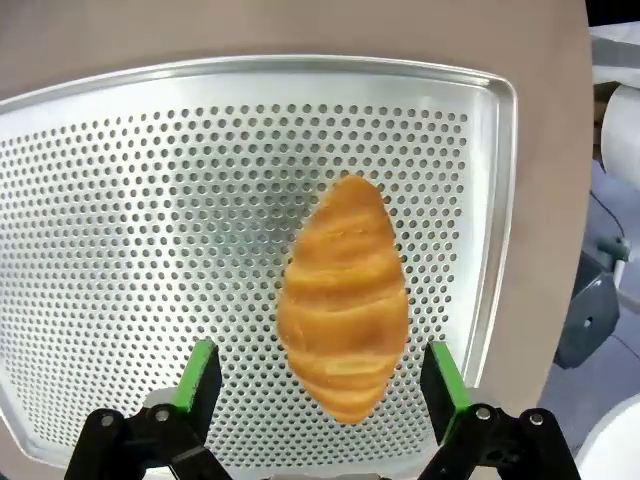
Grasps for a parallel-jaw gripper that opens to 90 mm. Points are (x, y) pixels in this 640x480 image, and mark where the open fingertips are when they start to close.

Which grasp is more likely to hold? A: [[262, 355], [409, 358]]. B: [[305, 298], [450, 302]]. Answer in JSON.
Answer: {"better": "A", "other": "finger_hits_object"}

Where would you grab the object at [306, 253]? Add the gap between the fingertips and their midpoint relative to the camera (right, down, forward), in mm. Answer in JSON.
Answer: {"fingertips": [[256, 314], [416, 311]], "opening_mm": 89, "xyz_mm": [10, 36, 193]}

